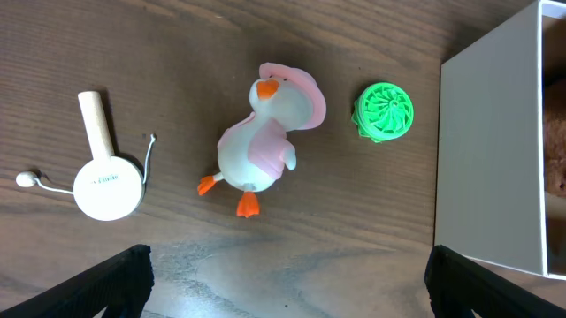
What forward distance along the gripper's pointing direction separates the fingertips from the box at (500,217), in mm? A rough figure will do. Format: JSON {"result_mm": 90}
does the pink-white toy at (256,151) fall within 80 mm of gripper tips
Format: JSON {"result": false}
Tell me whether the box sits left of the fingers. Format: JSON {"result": false}
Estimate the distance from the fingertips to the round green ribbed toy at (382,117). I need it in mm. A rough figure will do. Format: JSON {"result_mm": 191}
